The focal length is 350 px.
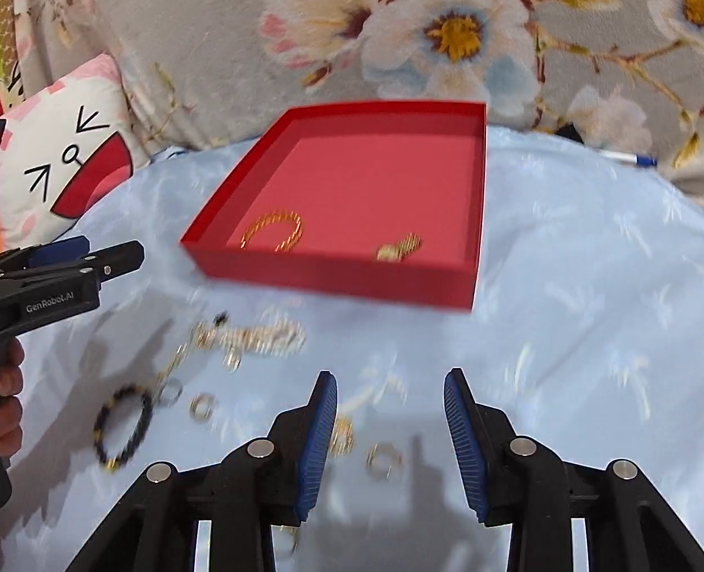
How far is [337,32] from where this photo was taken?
362mm

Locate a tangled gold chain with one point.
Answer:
(253,337)

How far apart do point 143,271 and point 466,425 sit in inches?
14.45

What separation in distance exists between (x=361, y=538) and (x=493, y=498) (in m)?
0.116

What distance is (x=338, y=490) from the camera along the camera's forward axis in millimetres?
161

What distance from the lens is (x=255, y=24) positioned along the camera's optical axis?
37.0 cm

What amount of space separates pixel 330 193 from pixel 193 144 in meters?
0.418

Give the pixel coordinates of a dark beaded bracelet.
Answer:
(123, 427)

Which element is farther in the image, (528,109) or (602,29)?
(528,109)

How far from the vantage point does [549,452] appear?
0.066m

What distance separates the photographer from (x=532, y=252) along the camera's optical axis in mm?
258

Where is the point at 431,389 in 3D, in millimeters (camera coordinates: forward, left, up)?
(198, -47, -62)

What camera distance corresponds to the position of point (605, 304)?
217 millimetres

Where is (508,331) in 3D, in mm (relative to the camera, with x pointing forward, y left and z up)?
(218, -105, -31)

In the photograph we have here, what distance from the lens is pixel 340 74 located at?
416 mm

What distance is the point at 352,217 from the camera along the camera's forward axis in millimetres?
317

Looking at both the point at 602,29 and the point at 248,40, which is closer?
the point at 602,29

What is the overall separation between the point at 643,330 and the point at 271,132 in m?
0.420

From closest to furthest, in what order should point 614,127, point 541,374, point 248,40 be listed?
point 541,374, point 614,127, point 248,40
